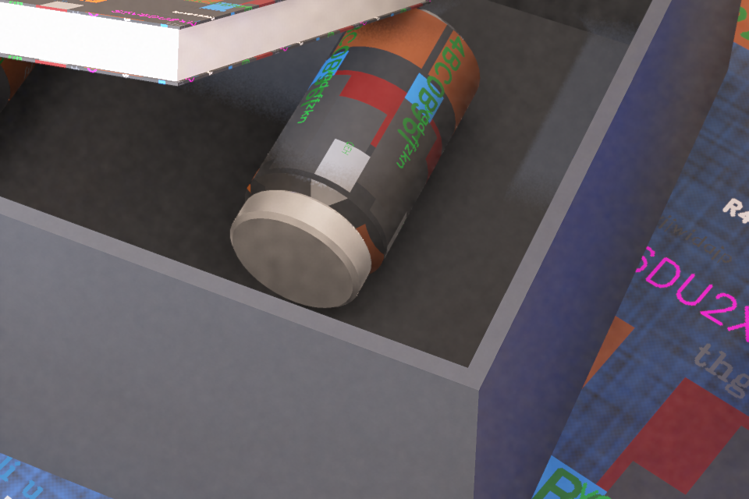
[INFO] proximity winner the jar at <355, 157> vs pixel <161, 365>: Pixel <161, 365>
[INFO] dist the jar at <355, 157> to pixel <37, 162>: 15.7 centimetres
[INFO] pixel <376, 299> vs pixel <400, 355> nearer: Pixel <400, 355>
